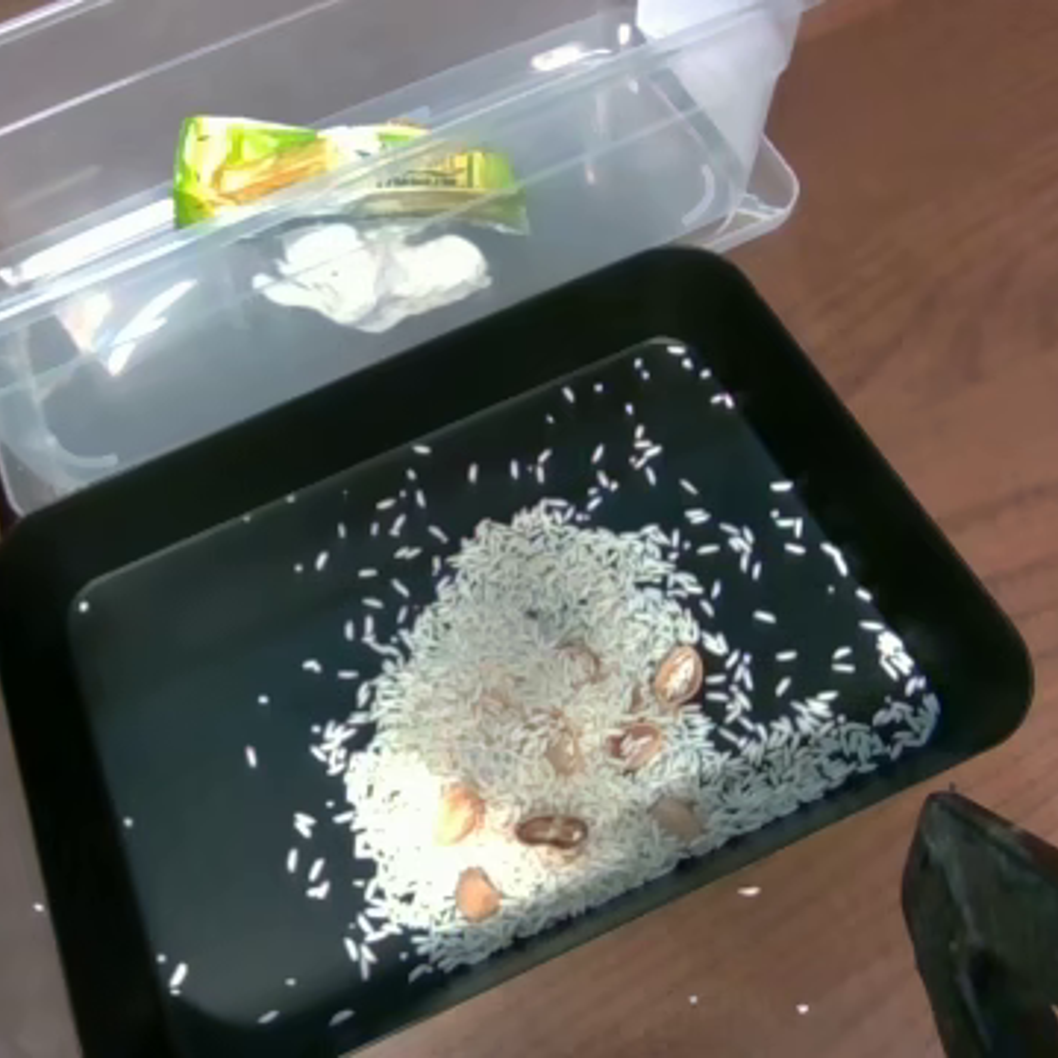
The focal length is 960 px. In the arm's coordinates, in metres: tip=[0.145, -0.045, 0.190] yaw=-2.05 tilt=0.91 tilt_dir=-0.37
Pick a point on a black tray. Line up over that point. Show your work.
Black tray: pixel (160, 601)
Going straight down, the gripper lands at: (518, 962)
Offset right in the picture ≈ -0.119 m
Offset up in the picture ≈ 0.115 m
Picture right, in the arm's axes = (cos(yaw), sin(yaw)) = (cos(-2.05), sin(-2.05)) = (-0.461, -0.887)
Picture up, in the arm's axes = (-sin(yaw), cos(yaw)) = (0.887, -0.461)
Move = offset right · picture right + offset up · picture up = -0.119 · (-0.461, -0.887) + 0.115 · (0.887, -0.461) = (0.157, 0.053) m
Goal = tip + move = (0.145, -0.045) + (0.157, 0.053) = (0.302, 0.008) m
Distance to move = √(0.157² + 0.053²) = 0.166 m
Lined up before the move (within 0.02 m)? 0.166 ≥ 0.02, so no
